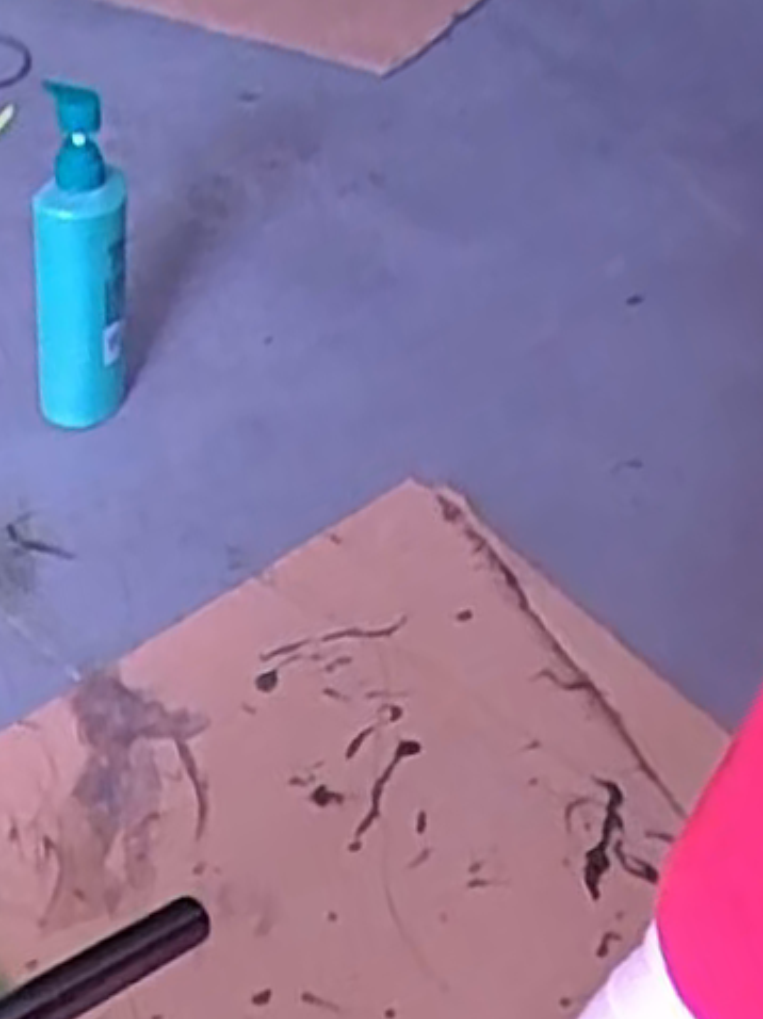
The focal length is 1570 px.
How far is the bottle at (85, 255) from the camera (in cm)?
120.8
